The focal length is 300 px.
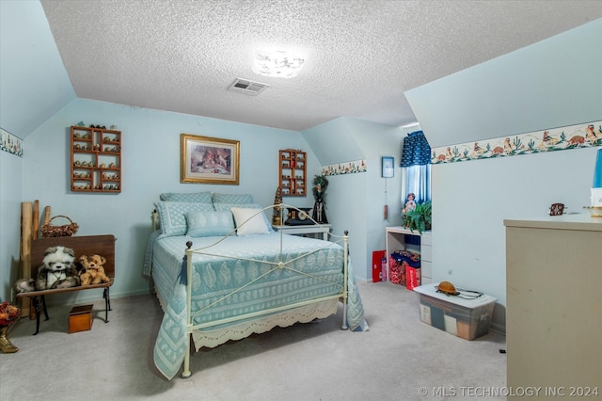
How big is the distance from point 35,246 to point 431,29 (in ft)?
12.1

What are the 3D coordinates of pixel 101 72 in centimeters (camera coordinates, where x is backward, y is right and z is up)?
(-260, -172, 111)

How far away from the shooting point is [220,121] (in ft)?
13.6

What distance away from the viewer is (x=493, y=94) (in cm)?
253

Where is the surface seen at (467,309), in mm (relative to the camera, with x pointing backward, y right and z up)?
(-2467, 1367, -890)

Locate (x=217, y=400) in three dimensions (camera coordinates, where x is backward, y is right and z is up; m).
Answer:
(-1.68, -0.46, -1.11)

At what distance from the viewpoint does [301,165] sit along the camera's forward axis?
4.90 metres

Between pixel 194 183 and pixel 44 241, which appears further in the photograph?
pixel 194 183

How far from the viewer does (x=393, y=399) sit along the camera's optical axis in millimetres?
1704

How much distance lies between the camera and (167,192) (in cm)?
379

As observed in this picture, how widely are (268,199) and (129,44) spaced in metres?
2.74

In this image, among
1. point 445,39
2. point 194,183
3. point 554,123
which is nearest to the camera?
point 445,39

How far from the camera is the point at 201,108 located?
3.65 meters

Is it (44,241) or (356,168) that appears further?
(356,168)

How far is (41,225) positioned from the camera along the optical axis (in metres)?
3.16

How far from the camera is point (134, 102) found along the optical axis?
11.2ft

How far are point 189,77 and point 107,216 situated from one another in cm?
191

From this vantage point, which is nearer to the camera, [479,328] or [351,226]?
[479,328]

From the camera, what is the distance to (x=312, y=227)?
432 centimetres

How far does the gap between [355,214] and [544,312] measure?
11.8 ft

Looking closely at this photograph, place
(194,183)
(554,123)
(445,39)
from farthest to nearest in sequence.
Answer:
(194,183)
(554,123)
(445,39)

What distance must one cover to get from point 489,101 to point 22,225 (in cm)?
447

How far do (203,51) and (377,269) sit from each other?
11.2 ft
